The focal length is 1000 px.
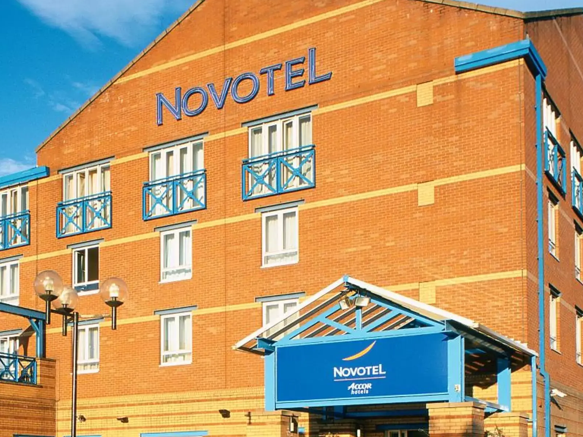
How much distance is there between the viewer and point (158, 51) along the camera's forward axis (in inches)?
1265

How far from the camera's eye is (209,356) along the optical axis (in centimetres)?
2930

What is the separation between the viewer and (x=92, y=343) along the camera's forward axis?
32.2 metres

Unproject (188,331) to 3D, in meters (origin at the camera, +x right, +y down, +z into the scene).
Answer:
(-3.12, 3.41, 30.11)

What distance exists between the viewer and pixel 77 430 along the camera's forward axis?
31.8 m

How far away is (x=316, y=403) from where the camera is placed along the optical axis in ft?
70.5

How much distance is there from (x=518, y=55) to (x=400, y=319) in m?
7.48

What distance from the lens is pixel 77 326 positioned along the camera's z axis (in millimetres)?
17983

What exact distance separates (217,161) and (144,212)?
10.1 feet

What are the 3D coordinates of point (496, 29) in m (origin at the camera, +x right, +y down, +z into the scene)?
(5.11, -4.74, 25.84)

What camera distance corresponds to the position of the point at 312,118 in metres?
28.6

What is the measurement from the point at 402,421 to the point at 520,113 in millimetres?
8070

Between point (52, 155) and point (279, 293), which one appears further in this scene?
point (52, 155)

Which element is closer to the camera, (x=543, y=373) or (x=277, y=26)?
(x=543, y=373)

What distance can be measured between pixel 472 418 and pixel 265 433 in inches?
173

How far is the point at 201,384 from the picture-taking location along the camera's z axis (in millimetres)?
29274

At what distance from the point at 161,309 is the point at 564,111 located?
1329 cm

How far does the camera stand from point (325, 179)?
2796 cm

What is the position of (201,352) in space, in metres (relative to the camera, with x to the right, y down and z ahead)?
(-2.65, 3.96, 29.47)

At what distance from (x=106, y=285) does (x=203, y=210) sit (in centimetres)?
1338
